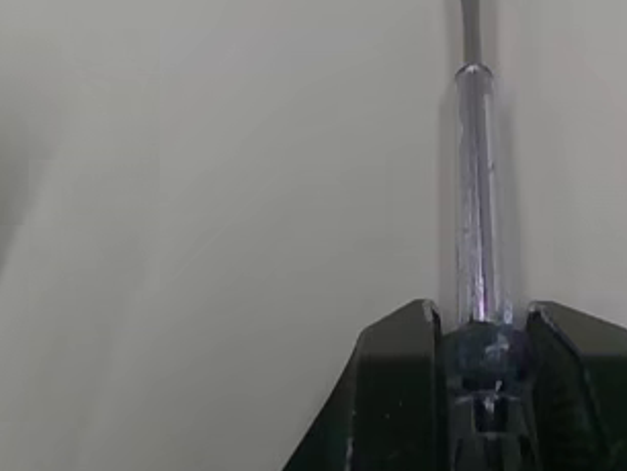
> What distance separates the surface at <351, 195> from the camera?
12.1cm
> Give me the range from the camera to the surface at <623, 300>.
10.8cm
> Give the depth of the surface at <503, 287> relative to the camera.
10.7cm
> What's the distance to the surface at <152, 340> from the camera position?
11.5cm
